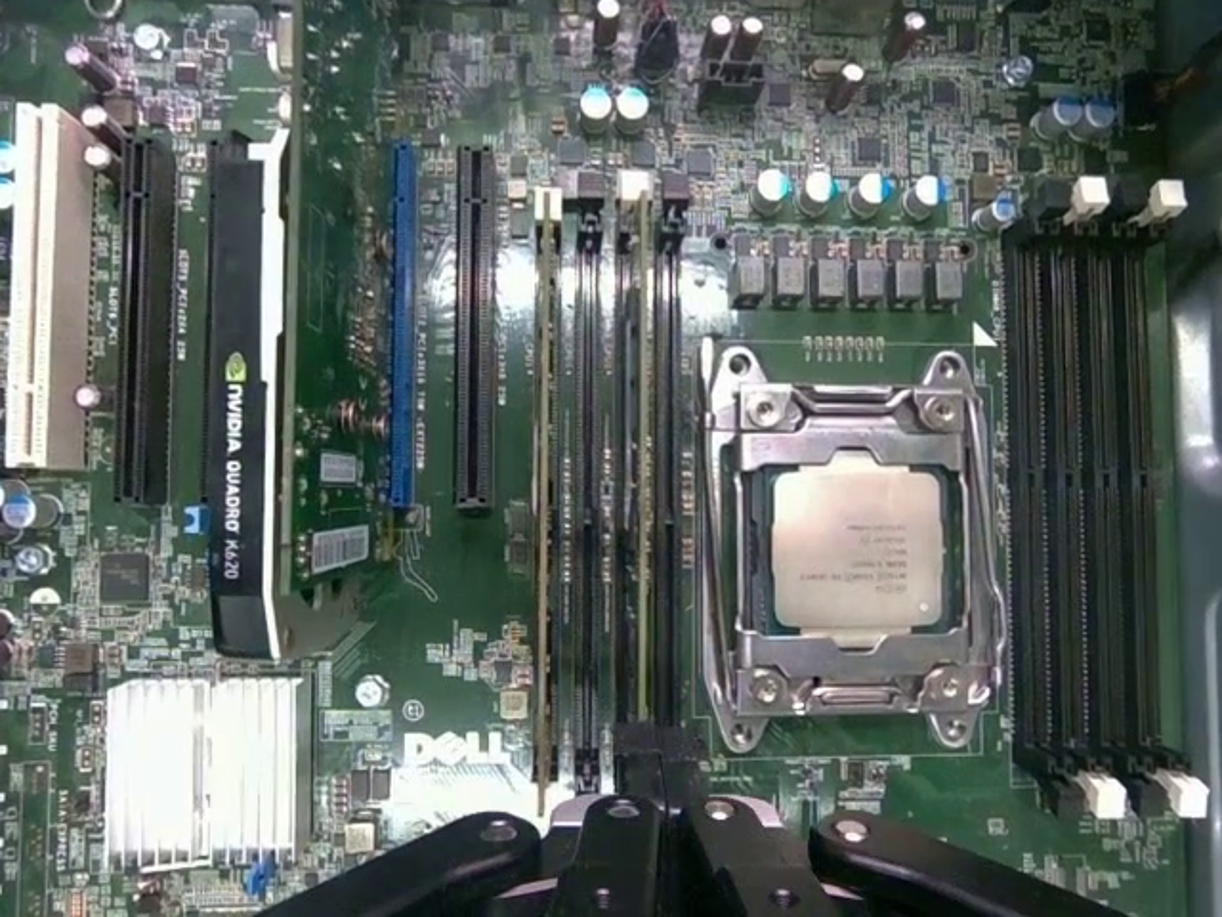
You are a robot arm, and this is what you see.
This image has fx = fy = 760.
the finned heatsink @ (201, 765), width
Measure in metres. Roughly 0.04 m.
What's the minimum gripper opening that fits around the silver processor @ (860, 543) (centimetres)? About 4 cm, judging by the image.
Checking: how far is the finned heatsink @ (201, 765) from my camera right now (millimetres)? Close to 175 mm.
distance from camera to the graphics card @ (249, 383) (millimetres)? Roughly 122 mm from the viewpoint.
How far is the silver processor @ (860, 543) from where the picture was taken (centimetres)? 19 cm from the camera.
